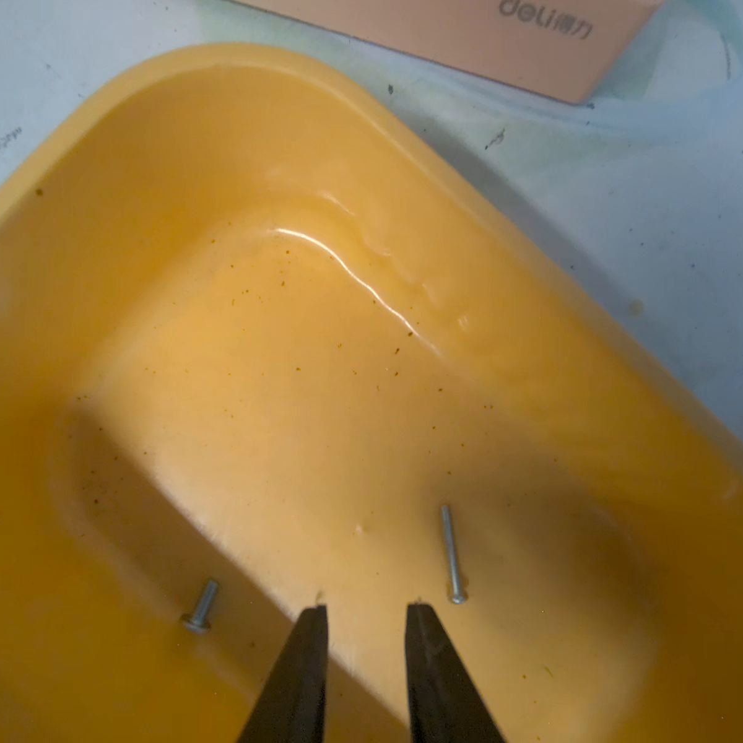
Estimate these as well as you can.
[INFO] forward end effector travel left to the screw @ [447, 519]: 0.060 m
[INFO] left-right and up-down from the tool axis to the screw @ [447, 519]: right 0.034 m, then down 0.027 m
